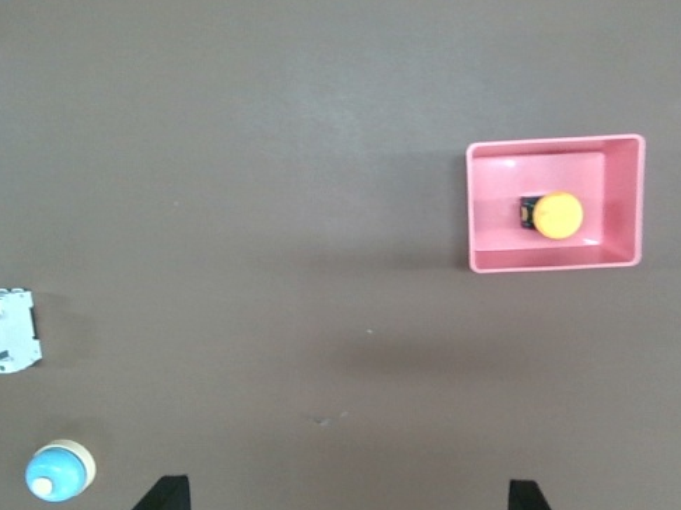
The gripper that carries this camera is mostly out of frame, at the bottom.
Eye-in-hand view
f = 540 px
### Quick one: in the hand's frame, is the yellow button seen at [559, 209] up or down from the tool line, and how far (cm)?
It's 9.8 cm up.

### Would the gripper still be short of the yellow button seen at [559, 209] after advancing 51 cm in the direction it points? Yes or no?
no

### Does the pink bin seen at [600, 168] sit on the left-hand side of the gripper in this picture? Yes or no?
no

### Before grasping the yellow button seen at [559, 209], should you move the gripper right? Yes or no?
yes

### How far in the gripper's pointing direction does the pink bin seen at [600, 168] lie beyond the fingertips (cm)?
That'd be 36.5 cm.

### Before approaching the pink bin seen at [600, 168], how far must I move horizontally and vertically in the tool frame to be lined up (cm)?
Move the gripper 21.3 cm right and 13.9 cm up.

